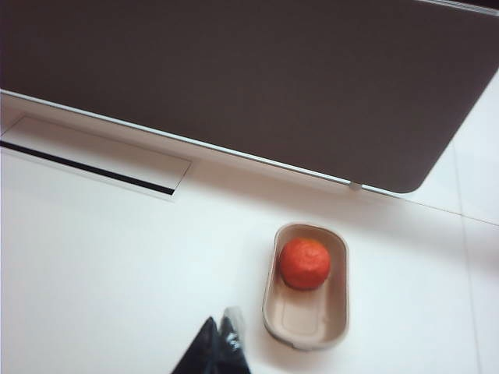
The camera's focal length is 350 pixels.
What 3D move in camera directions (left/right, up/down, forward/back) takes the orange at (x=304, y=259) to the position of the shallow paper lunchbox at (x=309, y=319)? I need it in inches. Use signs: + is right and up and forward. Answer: 0.4, -3.5, 0.9
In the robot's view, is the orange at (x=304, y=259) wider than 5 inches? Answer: No
